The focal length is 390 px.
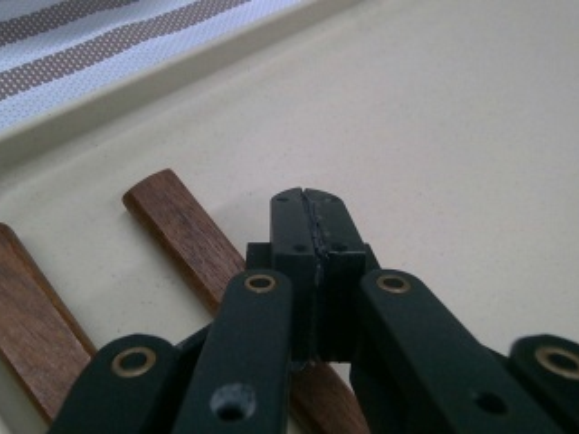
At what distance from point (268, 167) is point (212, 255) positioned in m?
0.043

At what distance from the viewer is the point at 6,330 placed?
78 millimetres

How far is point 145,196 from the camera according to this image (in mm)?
103

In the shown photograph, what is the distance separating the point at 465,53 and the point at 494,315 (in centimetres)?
13.1

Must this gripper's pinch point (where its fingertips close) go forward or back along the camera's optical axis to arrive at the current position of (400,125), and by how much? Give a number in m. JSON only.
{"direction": "forward", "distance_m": 0.046}

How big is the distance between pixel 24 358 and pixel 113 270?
0.030 meters

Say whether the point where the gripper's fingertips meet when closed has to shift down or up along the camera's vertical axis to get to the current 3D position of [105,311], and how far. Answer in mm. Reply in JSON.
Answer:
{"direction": "down", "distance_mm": 22}

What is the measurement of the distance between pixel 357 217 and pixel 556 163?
4.05 inches

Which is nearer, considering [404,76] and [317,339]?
[317,339]

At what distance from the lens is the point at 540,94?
0.641ft

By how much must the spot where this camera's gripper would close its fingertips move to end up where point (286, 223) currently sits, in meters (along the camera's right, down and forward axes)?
(-0.003, -0.001, -0.025)

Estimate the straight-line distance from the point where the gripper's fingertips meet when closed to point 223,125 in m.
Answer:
0.047

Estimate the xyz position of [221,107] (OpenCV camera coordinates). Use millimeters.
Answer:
(-24, -39, 137)

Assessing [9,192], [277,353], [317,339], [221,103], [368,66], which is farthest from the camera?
[368,66]

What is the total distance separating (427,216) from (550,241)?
2.00 inches

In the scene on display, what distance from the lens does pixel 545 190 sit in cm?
16.4

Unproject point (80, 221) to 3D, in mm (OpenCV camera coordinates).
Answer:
(-58, 1, 105)

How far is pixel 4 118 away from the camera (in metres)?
0.115

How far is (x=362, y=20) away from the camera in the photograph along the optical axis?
0.607ft

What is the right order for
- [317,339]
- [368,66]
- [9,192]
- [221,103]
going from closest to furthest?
[317,339]
[9,192]
[221,103]
[368,66]

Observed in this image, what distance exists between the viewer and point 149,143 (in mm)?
122

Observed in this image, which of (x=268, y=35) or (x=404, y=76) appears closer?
(x=268, y=35)

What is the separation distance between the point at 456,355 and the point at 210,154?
0.315 ft

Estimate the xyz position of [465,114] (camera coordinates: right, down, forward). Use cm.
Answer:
(7.5, -4.4, 17.3)

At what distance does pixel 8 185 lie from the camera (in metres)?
0.102

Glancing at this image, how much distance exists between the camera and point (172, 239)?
99mm
